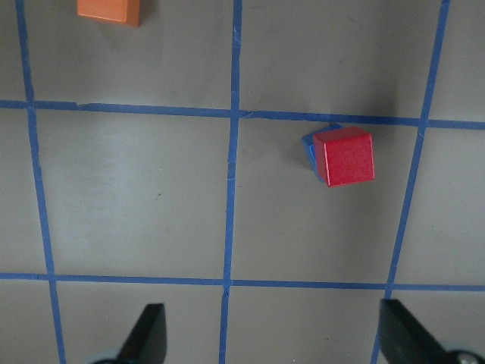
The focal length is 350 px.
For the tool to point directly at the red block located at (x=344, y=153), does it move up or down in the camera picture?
Up
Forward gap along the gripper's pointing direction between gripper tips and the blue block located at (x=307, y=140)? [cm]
27.0 centimetres
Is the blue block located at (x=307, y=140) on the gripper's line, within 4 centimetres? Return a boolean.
False
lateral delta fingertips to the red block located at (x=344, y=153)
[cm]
Right: 8.7 centimetres
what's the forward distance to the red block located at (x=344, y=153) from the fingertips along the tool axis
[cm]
19.9 centimetres
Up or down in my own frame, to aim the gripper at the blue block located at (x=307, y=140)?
Up
